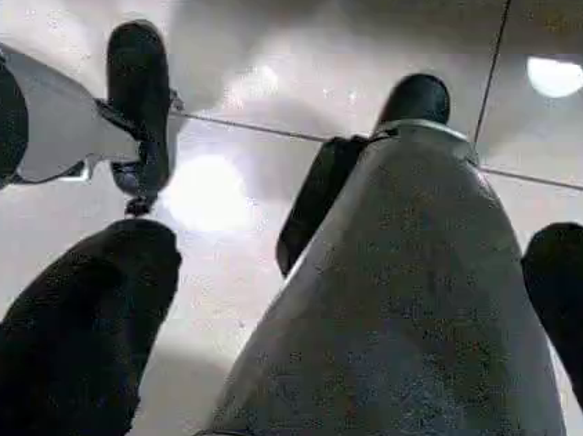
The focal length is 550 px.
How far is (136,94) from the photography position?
0.513 m

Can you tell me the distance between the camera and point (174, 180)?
0.608m

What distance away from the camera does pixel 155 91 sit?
518 millimetres

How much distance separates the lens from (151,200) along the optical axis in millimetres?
583

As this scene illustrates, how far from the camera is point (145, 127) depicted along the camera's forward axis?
51.6 cm

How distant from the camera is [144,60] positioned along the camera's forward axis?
0.512 metres

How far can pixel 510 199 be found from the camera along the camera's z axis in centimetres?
54.7

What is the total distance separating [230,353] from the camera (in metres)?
0.660

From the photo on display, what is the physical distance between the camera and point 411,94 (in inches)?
20.44
